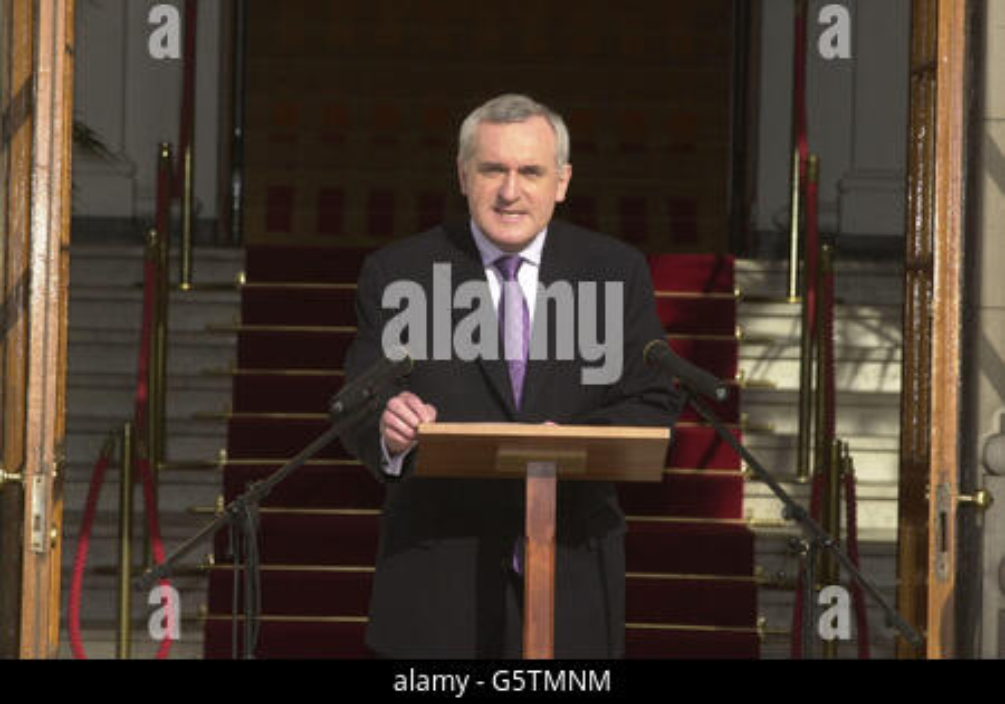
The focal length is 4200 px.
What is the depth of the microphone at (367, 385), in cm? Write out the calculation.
Edges: (329, 410), (410, 355)
Physical size across the line of sight ≈ 18.7 cm
Apparent size = √((410 − 329)² + (410 − 355)²) = 98 px
Depth = focal length × physical size ÷ apparent size = 4200 × 18.7 ÷ 98 = 801.4 cm
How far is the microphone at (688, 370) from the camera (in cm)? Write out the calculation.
Edges: (646, 345), (724, 400)
Physical size across the line of sight ≈ 18.1 cm
Apparent size = √((724 − 646)² + (400 − 345)²) = 95 px
Depth = focal length × physical size ÷ apparent size = 4200 × 18.1 ÷ 95 = 800.2 cm
